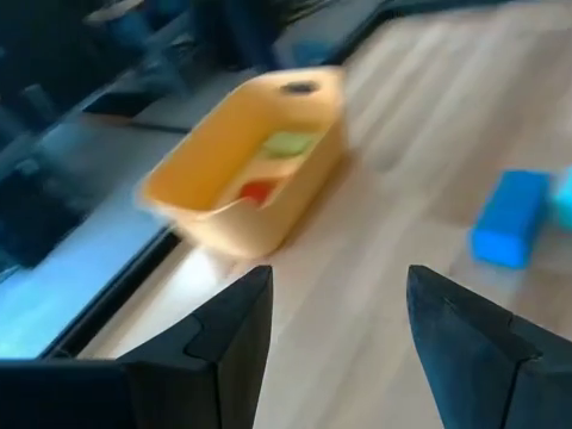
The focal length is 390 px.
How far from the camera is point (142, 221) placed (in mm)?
2378

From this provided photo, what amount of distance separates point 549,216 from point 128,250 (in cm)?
220.1

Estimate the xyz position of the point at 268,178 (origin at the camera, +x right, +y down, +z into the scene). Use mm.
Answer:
(-18, -39, 421)

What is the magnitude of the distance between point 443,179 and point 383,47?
31.4 cm

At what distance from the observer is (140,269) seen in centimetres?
41.4

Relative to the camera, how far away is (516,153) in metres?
0.310

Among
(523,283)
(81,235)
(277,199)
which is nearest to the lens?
(523,283)

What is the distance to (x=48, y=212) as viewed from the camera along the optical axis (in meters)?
2.722

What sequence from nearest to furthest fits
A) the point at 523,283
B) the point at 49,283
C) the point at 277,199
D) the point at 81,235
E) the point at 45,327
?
the point at 523,283
the point at 277,199
the point at 45,327
the point at 49,283
the point at 81,235

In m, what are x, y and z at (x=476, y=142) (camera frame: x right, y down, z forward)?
(0.172, -0.066, 0.340)

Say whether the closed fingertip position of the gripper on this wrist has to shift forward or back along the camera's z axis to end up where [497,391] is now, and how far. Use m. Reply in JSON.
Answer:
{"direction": "back", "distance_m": 0.046}

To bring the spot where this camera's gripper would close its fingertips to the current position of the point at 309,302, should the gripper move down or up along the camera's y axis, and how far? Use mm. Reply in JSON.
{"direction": "down", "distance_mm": 48}

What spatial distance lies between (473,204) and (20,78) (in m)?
3.839

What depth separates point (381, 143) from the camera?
401 mm

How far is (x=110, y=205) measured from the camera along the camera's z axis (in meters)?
2.693

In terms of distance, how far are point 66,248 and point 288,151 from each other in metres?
2.545

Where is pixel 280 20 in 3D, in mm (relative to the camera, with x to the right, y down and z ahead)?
(-48, -1901, 3800)

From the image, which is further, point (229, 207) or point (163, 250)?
point (163, 250)

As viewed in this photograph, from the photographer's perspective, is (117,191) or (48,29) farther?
(48,29)

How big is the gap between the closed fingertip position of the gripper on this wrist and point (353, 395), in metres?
0.160

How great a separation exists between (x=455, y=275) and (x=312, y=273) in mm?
113

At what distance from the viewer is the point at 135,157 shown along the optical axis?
3.109 meters

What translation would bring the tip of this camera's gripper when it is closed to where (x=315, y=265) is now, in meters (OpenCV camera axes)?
(0.008, 0.023, 0.217)

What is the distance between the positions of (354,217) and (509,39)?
295mm

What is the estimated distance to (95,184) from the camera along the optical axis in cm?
307.9

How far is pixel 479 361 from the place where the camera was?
0.223ft

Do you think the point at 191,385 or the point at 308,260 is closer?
the point at 191,385
